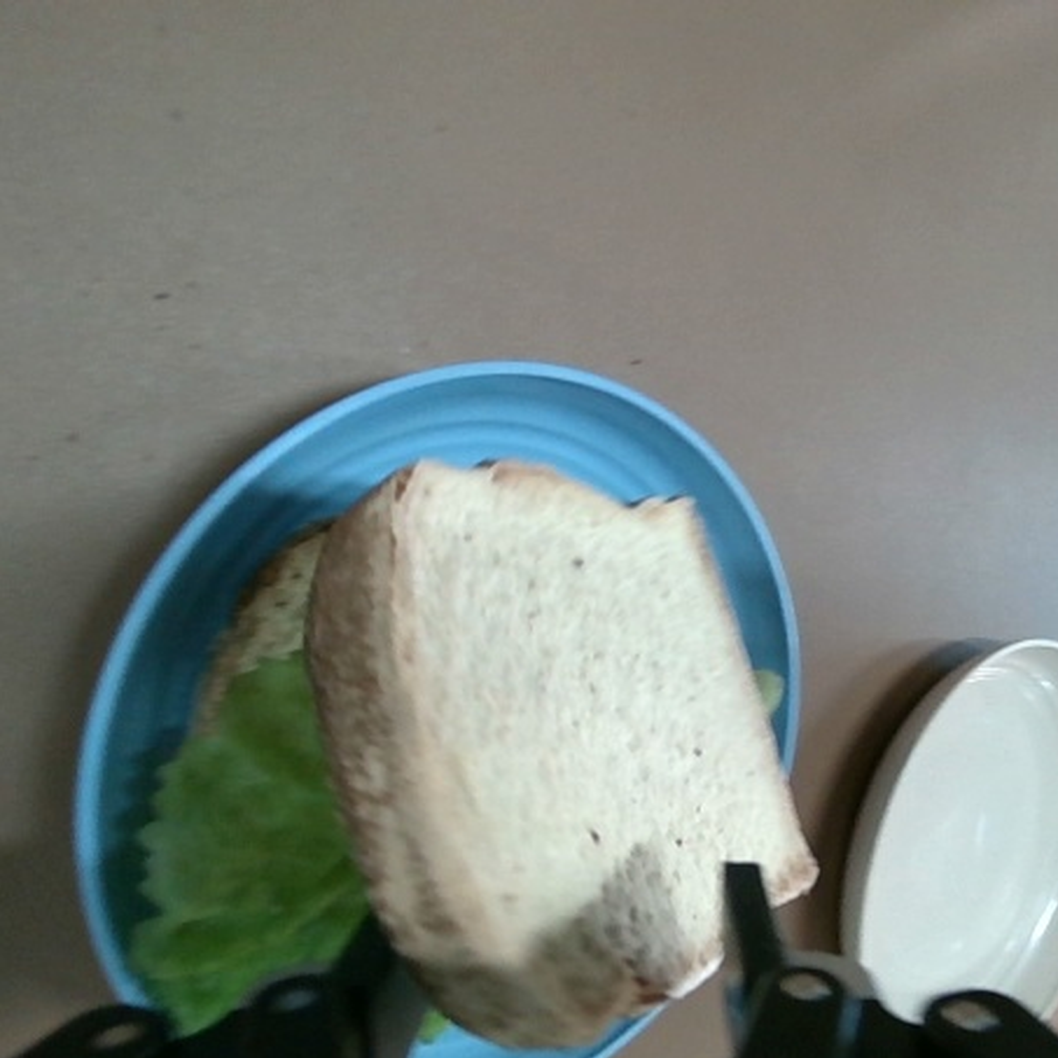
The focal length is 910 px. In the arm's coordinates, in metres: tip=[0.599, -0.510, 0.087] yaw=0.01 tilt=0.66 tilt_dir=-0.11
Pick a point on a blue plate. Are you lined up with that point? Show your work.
Blue plate: pixel (575, 421)
Where the gripper would land if lowered vertically: (581, 912)
Offset right in the image ≈ 0.055 m
Offset up in the image ≈ 0.088 m
Image right, in the arm's axes = (cos(yaw), sin(yaw)) = (cos(0.01), sin(0.01)) = (1.000, 0.010)
Image up, in the arm's axes = (-sin(yaw), cos(yaw)) = (-0.010, 1.000)
Move = offset right × image right + offset up × image up = 0.055 × (1.000, 0.010) + 0.088 × (-0.010, 1.000) = (0.054, 0.089) m
New position = tip + move = (0.599, -0.510) + (0.054, 0.089) = (0.653, -0.421) m
Distance to move = √(0.054² + 0.089²) = 0.104 m
Lined up (within 0.02 m)? 0.104 ≥ 0.02, so no
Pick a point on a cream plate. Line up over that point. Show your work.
Cream plate: pixel (982, 858)
Where the gripper would land if lowered vertically: (581, 912)
Offset right in the image ≈ 0.284 m
Offset up in the image ≈ -0.118 m, ignoring height (the point only appears above the landing spot because of the viewpoint)
Image right, in the arm's axes = (cos(yaw), sin(yaw)) = (cos(0.01), sin(0.01)) = (1.000, 0.010)
Image up, in the arm's axes = (-sin(yaw), cos(yaw)) = (-0.010, 1.000)
Move = offset right × image right + offset up × image up = 0.284 × (1.000, 0.010) + (-0.118) × (-0.010, 1.000) = (0.285, -0.115) m
New position = tip + move = (0.599, -0.510) + (0.285, -0.115) = (0.884, -0.625) m
Distance to move = √(0.285² + (-0.115)²) = 0.307 m
Lined up already (within 0.02 m)? 0.307 ≥ 0.02, so no
